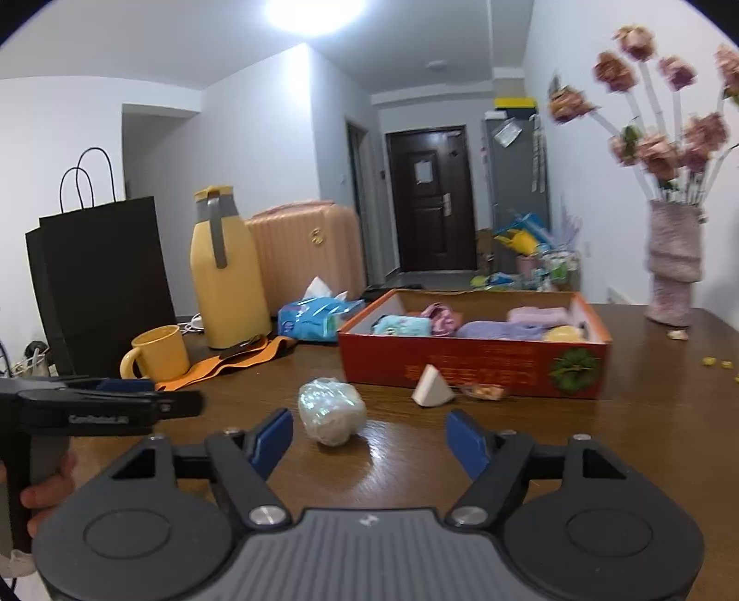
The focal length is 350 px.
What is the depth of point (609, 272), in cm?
131.5
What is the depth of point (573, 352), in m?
0.320
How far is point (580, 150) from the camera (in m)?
1.501
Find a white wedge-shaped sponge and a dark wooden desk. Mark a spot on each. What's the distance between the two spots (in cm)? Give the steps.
White wedge-shaped sponge: at (432, 393), depth ≈ 36.9 cm
Dark wooden desk: at (647, 370), depth ≈ 35.8 cm
Difference across the image ≈ 31.3 cm
Depth difference = 36.9 - 35.8 = 1.1 cm
Total distance = sqrt(difference across the image^2 + depth difference^2) = sqrt(31.3^2 + 1.1^2) = 31.3 cm
